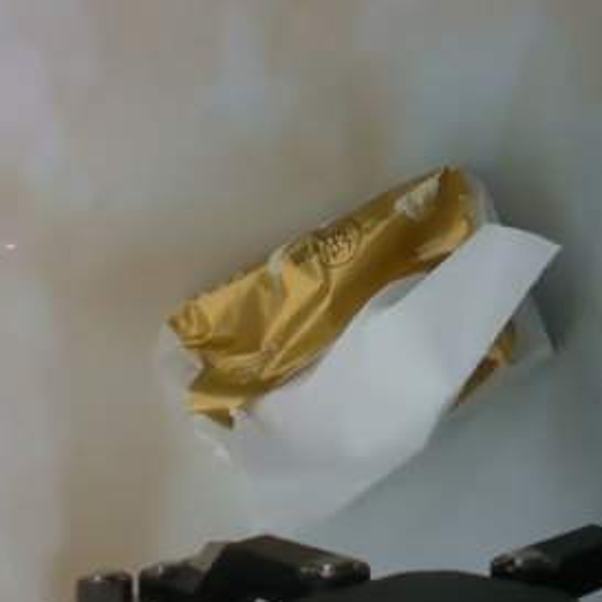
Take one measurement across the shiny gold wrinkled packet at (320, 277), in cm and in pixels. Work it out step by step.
Actual size: about 13.2 cm
Edges: (201, 368), (460, 172)
Size in the image = sqrt((460 - 201)^2 + (368 - 172)^2) = 325 px
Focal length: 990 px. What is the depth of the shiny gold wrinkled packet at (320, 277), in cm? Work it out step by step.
Distance from the camera = focal length * actual size / size in the image = 990 * 13.2 / 325 = 40.2 cm
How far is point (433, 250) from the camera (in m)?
0.403
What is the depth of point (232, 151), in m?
0.425
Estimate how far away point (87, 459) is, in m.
0.423
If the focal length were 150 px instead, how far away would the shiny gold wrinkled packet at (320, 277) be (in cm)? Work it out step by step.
Distance from the camera = focal length * actual size / size in the image = 150 * 13.2 / 325 = 6.1 cm
